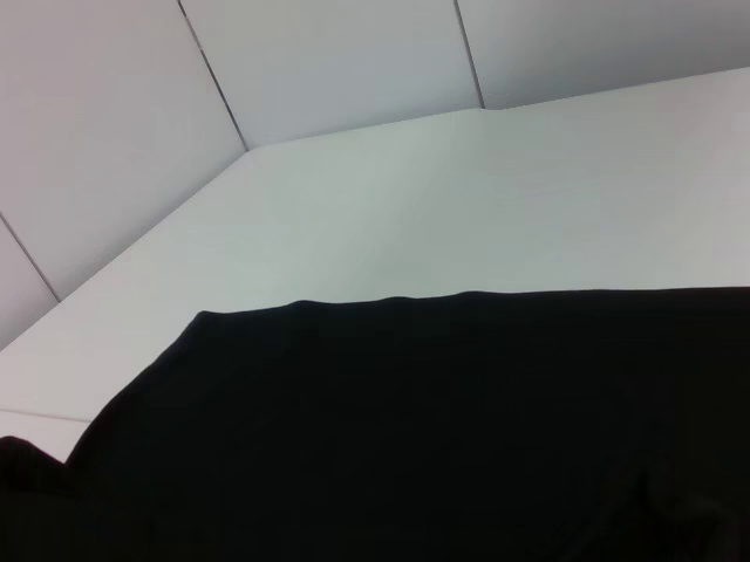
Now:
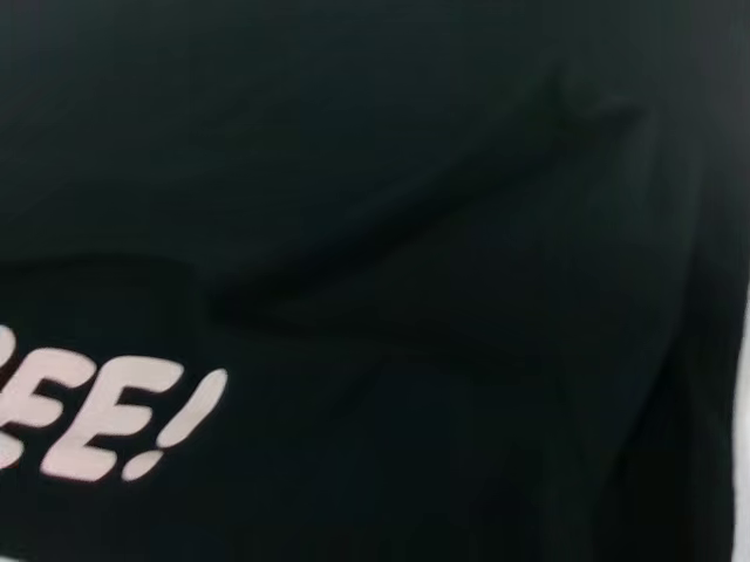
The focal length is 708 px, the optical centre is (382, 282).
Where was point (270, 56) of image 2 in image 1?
[382, 417]
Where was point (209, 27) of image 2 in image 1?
[329, 387]
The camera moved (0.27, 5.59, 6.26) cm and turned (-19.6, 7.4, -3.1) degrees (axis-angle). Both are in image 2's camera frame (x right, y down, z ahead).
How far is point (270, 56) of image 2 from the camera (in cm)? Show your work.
In image 1: (382, 417)
Lens distortion: small
With the camera's turn undone = (382, 417) rotated by (19.6, -7.4, 3.1) degrees = (289, 169)
Parallax in y = 169 - 56 = 113 px
Pixels from centre = 169 - 282 = -113 px
Depth = (focal length * move down - pixels from centre * move ahead) / parallax = (708 * 5.59 - (-113) * 6.26) / 113 = (3957.72 - (-707.38)) / 113 = 4665.1 / 113 = 41.3 cm
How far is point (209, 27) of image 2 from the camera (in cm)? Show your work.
In image 1: (329, 387)
Lens distortion: small
With the camera's turn undone = (329, 387) rotated by (19.6, -7.4, 3.1) degrees = (235, 136)
Parallax in y = 136 - 27 = 109 px
Pixels from centre = 136 - 282 = -146 px
Depth = (focal length * move down - pixels from centre * move ahead) / parallax = (708 * 5.59 - (-146) * 6.26) / 109 = (3957.72 - (-913.96)) / 109 = 4871.68 / 109 = 44.7 cm
